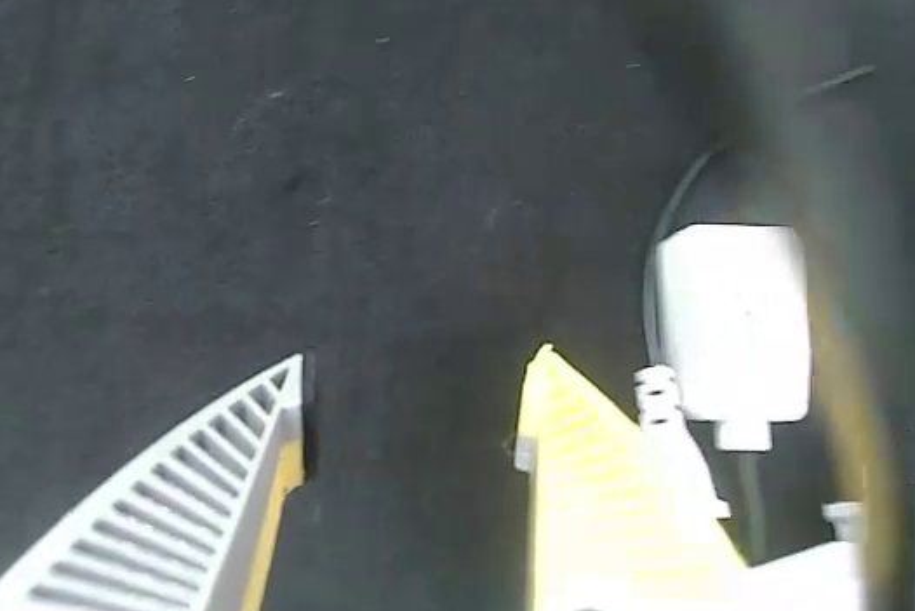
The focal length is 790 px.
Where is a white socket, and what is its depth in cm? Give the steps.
Pixel: (733, 319)
Opposite edges: (729, 225), (740, 451)
Apparent size = √((740 - 729)² + (451 - 225)²) = 226 px
Actual size ≈ 5.6 cm
Depth = focal length × actual size / apparent size = 790 × 5.6 / 226 = 19.6 cm
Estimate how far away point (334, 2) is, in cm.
22.9
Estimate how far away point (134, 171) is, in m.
0.210
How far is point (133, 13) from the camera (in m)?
0.222
